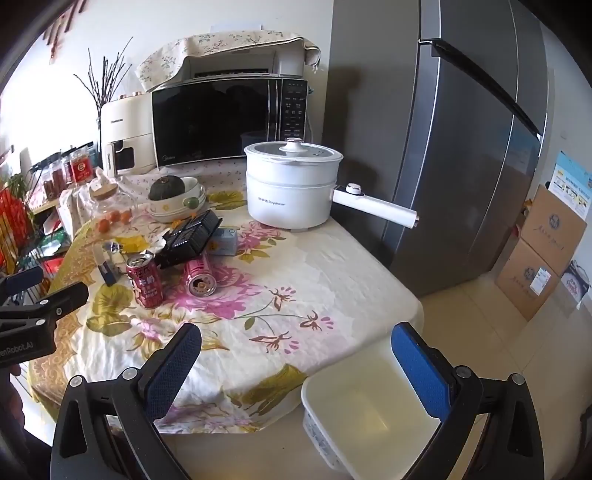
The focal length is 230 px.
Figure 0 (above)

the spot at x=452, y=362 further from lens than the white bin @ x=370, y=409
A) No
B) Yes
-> B
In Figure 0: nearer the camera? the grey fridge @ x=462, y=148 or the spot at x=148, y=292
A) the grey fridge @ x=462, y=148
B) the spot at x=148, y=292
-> B
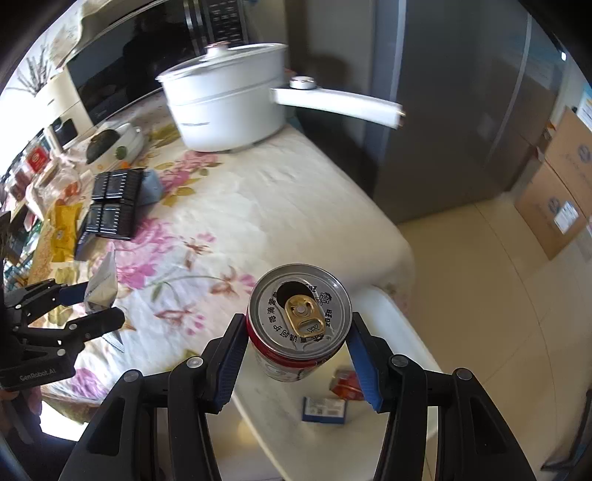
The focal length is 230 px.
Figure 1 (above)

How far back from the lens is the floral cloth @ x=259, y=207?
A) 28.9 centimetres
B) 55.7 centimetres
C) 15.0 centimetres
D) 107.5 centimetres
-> A
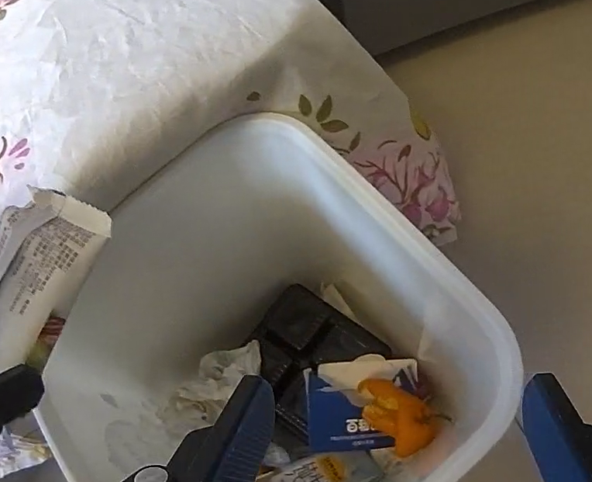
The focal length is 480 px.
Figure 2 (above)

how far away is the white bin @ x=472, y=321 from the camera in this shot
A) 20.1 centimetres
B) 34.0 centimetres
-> A
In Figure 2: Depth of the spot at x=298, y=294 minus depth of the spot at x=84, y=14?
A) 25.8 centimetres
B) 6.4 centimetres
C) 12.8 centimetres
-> C
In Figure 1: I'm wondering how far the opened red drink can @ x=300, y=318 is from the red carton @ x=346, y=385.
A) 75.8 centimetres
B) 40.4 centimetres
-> B
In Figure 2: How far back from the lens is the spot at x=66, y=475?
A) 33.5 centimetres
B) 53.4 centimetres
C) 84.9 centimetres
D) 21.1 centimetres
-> D
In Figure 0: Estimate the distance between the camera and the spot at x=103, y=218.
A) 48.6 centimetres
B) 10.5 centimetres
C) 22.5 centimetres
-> A
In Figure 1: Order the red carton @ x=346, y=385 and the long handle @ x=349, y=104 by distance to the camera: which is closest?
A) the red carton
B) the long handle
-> B
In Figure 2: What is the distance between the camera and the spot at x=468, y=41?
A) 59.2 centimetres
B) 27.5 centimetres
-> A
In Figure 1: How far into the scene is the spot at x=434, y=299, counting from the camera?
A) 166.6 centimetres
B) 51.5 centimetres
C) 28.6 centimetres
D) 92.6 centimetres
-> B
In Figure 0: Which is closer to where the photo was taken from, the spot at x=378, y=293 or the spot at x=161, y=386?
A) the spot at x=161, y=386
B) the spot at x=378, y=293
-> A
